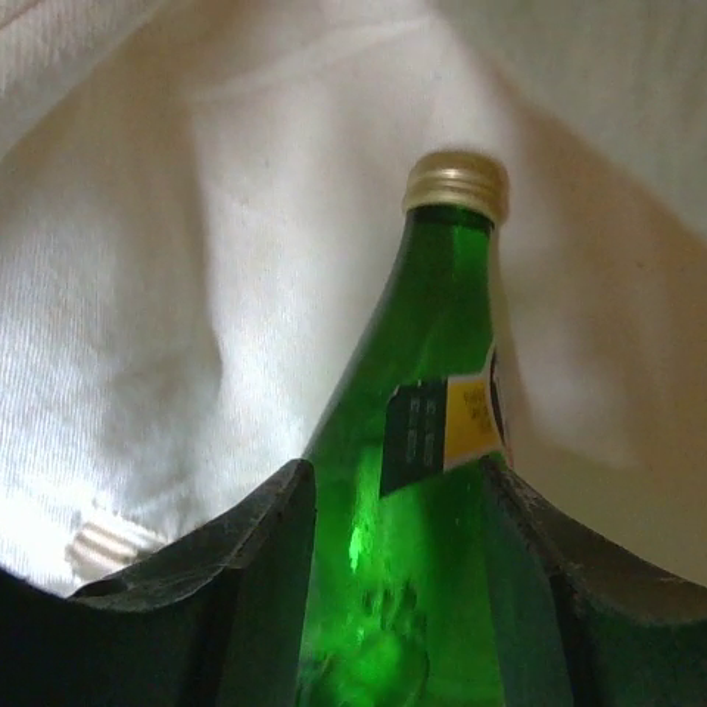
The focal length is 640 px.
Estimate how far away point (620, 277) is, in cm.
20.0
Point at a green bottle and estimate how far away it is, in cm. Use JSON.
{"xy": [396, 617], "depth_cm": 12.7}
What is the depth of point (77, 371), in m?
0.180
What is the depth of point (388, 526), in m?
0.132
